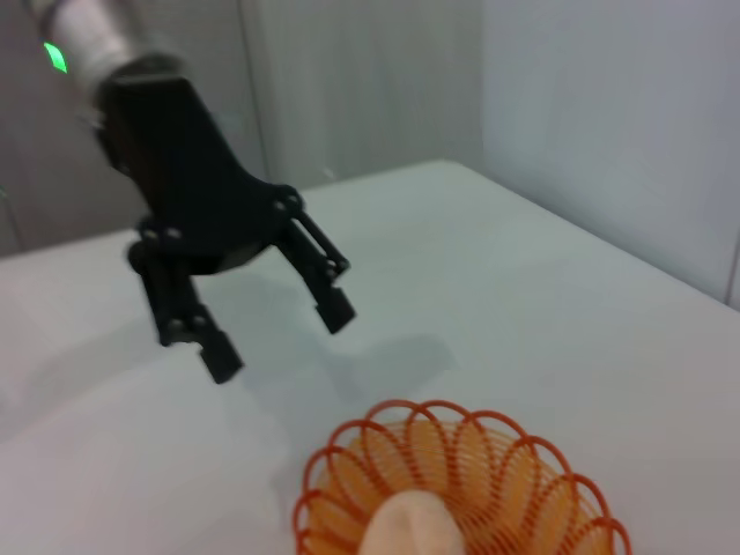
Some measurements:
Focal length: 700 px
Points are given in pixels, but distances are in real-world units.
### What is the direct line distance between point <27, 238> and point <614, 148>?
About 1818 mm apart.

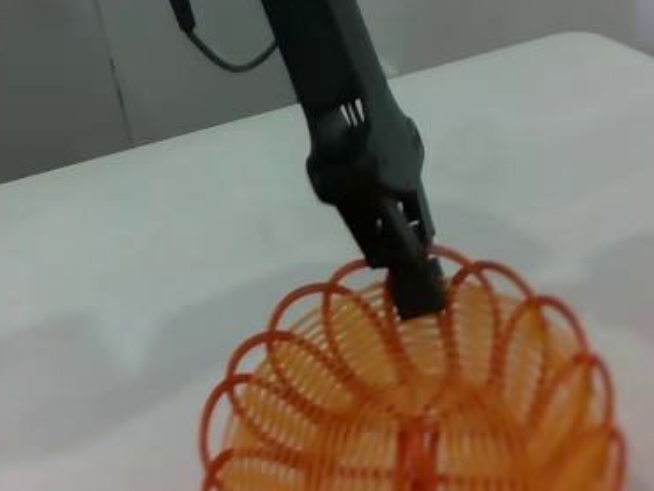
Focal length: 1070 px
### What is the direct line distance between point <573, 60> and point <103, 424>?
About 514 mm apart.

